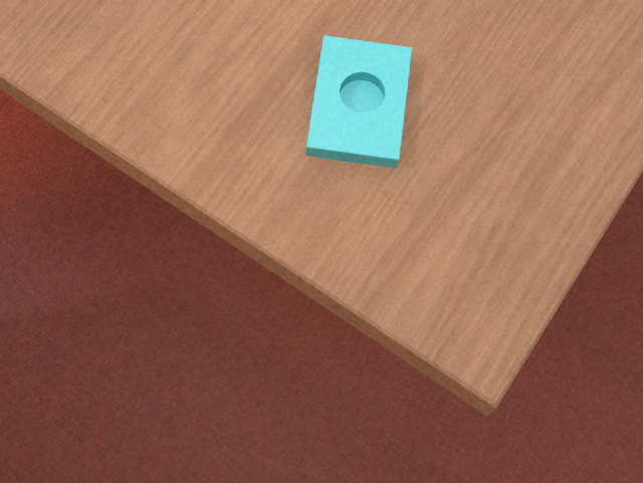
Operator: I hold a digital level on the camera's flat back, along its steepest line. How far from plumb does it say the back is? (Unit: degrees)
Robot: 70°
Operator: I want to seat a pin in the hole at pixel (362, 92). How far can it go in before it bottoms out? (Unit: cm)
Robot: 1.0 cm
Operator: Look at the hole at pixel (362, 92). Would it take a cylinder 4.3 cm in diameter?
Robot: no
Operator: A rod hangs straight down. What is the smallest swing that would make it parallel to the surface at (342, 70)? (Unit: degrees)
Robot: 90°
